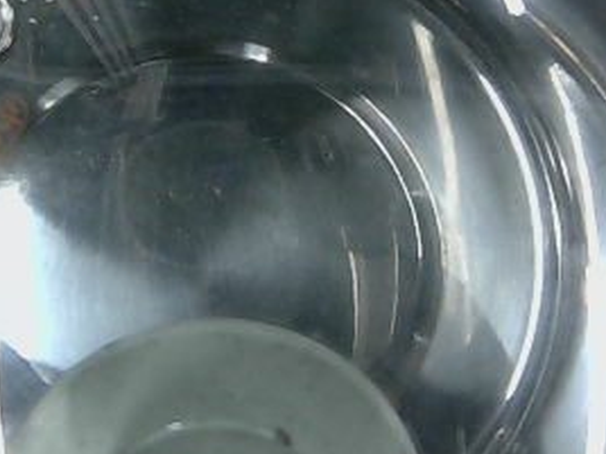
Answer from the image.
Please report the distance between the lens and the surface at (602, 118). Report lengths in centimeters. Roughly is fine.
21 cm
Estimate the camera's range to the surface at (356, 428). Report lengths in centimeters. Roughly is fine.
17 cm
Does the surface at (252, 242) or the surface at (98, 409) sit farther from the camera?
the surface at (252, 242)
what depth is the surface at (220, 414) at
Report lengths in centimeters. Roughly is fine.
16 cm
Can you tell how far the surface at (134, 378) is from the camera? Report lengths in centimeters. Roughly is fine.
17 cm
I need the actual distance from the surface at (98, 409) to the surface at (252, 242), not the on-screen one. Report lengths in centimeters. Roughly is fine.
11 cm
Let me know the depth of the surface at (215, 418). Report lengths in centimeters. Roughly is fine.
16 cm
